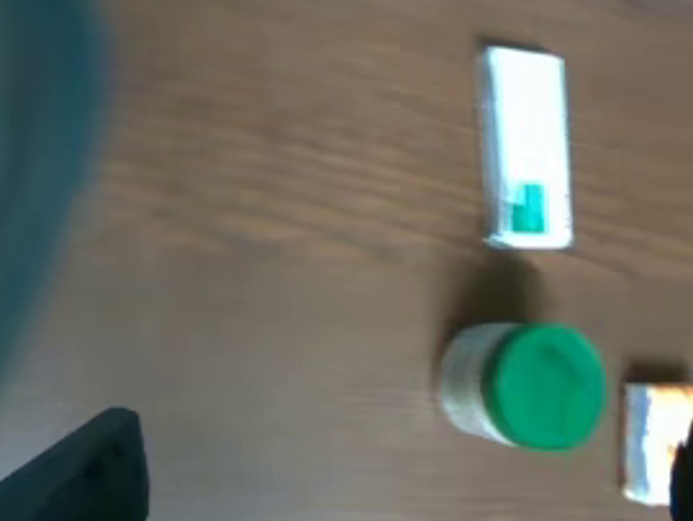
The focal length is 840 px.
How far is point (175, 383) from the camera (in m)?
0.449
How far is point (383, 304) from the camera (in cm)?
49.9
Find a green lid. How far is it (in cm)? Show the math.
Pixel: (545, 375)
Edges: (544, 327), (544, 447)
Size in the image = 447 - 327 = 120 px
True size ~ 6.1 cm
Distance from the camera = focal length * true size / size in the image = 840 * 6.1 / 120 = 42.7 cm
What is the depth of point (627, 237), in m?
0.569
